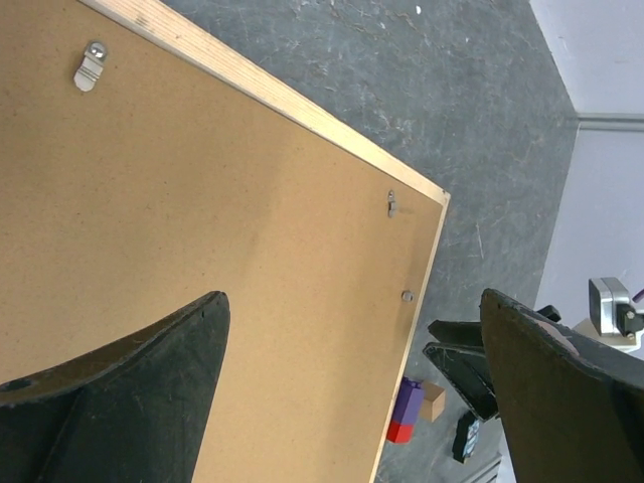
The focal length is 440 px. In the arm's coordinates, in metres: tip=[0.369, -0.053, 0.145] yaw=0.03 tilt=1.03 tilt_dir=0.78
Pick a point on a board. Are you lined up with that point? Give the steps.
Board: at (174, 185)
Going straight down, the gripper lands at: (158, 238)
Offset right in the picture ~ 0.011 m
Offset up in the picture ~ 0.028 m
Picture right, in the arm's axes = (cos(yaw), sin(yaw)) = (cos(0.03), sin(0.03)) = (1.000, 0.030)
Picture up, in the arm's axes = (-sin(yaw), cos(yaw)) = (-0.030, 1.000)
Move = offset right * picture right + offset up * picture up = 0.011 * (1.000, 0.030) + 0.028 * (-0.030, 1.000) = (0.010, 0.028) m
New position = tip + move = (0.369, -0.053) + (0.010, 0.028) = (0.379, -0.025) m
Distance to move = sqrt(0.010**2 + 0.028**2) = 0.030 m
Lined up (within 0.02 m)? 0.030 >= 0.02, so no
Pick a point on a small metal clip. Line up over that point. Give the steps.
Small metal clip: at (89, 72)
Going straight down, the gripper lands at: (158, 238)
Offset right in the picture ~ -0.026 m
Offset up in the picture ~ 0.081 m
Picture right, in the arm's axes = (cos(yaw), sin(yaw)) = (cos(0.03), sin(0.03)) = (1.000, 0.030)
Picture up, in the arm's axes = (-sin(yaw), cos(yaw)) = (-0.030, 1.000)
Move = offset right * picture right + offset up * picture up = -0.026 * (1.000, 0.030) + 0.081 * (-0.030, 1.000) = (-0.028, 0.080) m
New position = tip + move = (0.369, -0.053) + (-0.028, 0.080) = (0.341, 0.027) m
Distance to move = sqrt((-0.028)**2 + 0.080**2) = 0.085 m
Lined up before the move (within 0.02 m)? 0.085 >= 0.02, so no
